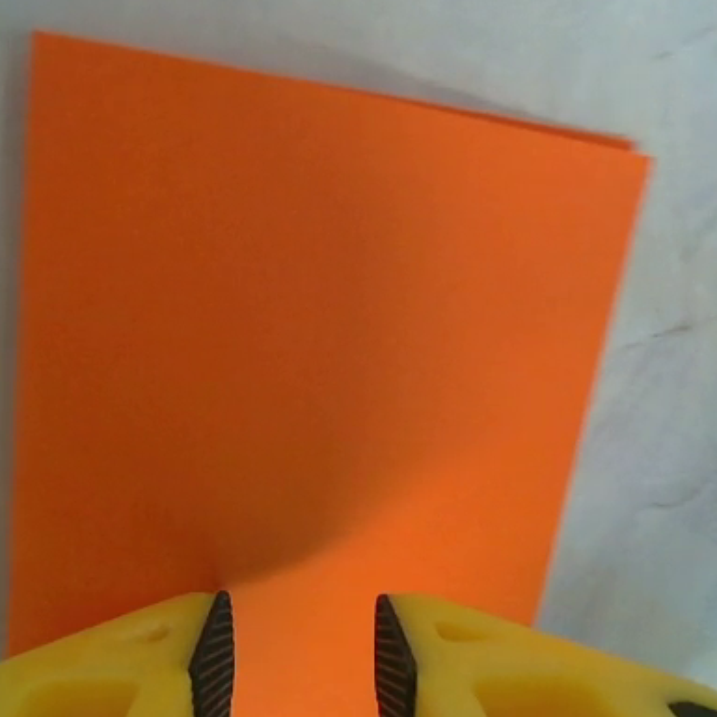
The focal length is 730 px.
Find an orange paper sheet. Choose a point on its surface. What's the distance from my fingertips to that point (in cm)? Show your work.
Where the fingertips would meet: pixel (303, 631), depth ≈ 9.3 cm
Orange paper sheet: pixel (317, 304), depth ≈ 9.0 cm
Forward = object depth - fingertip depth = 9.0 - 9.3 = -0.3 cm
Right of the fingertips ≈ 0.2 cm
Down from the fingertips ≈ -4.1 cm
Total distance = sqrt(forward^2 + right^2 + down^2) = sqrt((-0.3)^2 + 0.2^2 + (-4.1)^2) = 4.1 cm
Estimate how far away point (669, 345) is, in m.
0.148
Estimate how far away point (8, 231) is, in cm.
7.0
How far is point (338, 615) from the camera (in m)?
0.114
